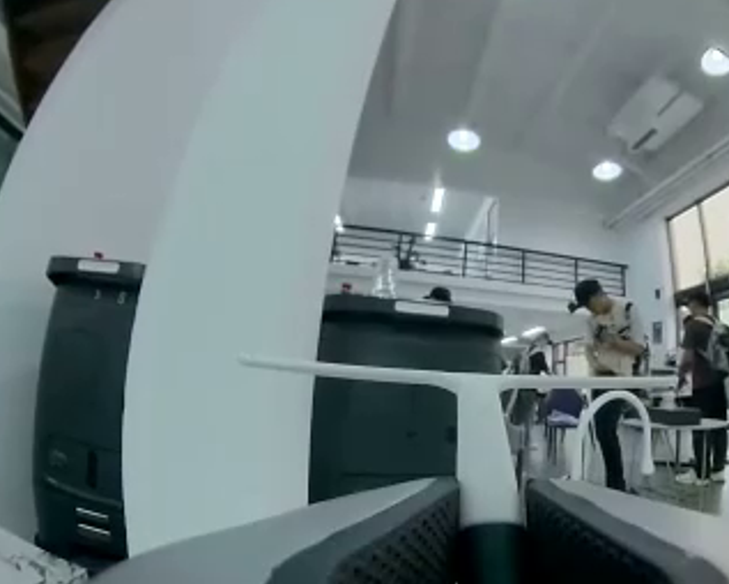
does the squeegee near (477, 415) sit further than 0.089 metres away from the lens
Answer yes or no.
yes
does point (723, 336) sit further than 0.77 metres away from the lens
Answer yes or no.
yes
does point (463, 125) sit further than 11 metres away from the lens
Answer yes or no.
no
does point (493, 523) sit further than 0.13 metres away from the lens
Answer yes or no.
no
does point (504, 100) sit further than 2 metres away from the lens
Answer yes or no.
yes
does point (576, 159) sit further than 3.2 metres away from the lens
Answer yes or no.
yes
